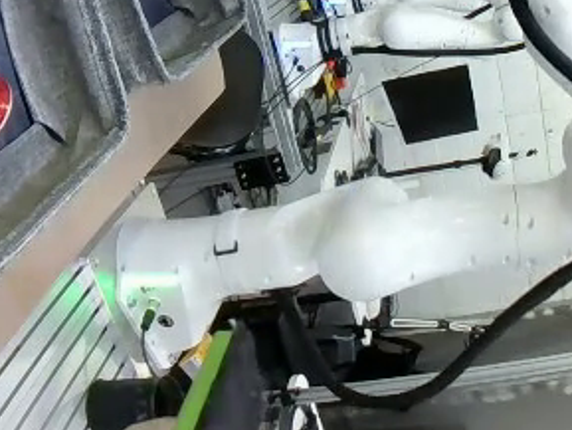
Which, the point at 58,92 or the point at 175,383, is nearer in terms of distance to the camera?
the point at 58,92

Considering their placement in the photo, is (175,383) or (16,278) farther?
(175,383)

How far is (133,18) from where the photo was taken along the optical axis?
65.0 centimetres

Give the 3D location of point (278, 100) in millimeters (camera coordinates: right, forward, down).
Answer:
(-25, 1980, -318)

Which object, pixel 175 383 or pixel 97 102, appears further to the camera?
pixel 175 383

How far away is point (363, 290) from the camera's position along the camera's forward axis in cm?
85.8

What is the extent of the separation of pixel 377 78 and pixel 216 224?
2.057m

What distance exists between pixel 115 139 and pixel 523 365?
11.931 feet

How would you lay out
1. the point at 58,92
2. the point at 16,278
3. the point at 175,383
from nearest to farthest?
the point at 16,278 < the point at 58,92 < the point at 175,383

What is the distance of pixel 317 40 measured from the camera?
2050 millimetres

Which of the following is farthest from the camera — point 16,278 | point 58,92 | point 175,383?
point 175,383

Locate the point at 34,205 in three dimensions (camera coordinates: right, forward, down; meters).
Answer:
(-0.189, 0.517, -0.005)

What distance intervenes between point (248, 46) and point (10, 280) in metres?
1.241

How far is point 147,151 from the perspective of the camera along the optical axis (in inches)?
31.82

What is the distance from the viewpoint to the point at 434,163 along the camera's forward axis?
361.5 centimetres

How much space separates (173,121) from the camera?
882 mm

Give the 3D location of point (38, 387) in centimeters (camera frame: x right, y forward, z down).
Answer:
(-28.9, 78.2, 19.9)

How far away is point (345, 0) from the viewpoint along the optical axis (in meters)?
2.467

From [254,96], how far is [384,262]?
0.923 meters

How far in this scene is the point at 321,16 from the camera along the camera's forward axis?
2194mm

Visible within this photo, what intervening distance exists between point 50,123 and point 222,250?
378mm

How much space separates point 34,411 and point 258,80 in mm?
1094

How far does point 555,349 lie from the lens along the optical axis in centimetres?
382.9
